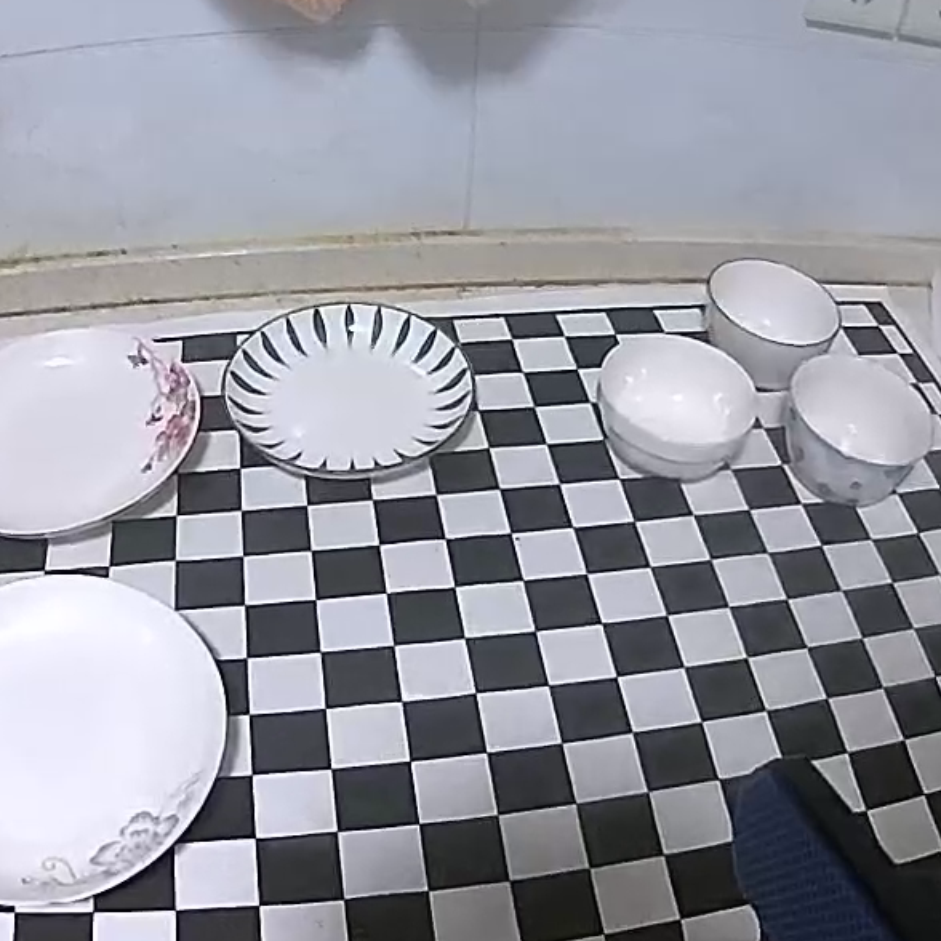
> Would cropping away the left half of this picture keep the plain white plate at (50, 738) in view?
no
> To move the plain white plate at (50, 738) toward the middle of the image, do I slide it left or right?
right
